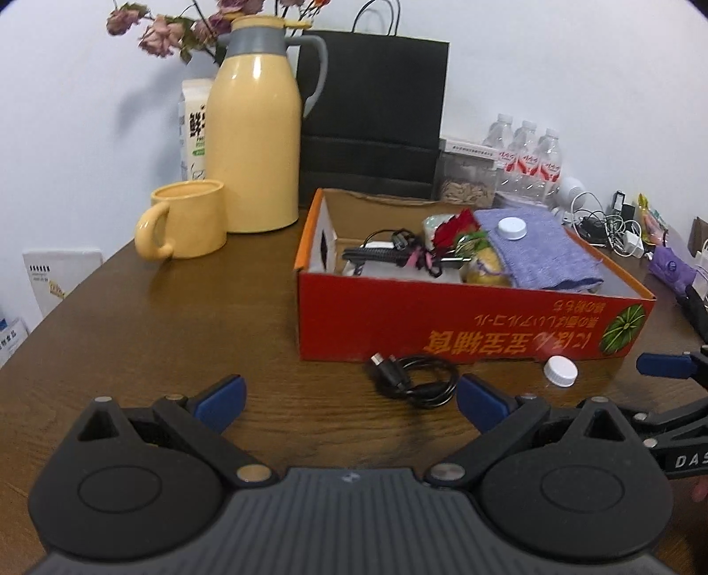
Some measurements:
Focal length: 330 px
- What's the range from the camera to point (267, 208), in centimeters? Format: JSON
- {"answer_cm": 42.7}
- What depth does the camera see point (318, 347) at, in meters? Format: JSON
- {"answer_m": 0.222}
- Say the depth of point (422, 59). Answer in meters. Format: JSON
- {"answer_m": 0.441}
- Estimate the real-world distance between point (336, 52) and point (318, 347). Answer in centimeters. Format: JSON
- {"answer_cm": 49.8}
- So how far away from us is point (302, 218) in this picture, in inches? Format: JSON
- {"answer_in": 19.9}
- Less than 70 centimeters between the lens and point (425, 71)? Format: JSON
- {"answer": true}
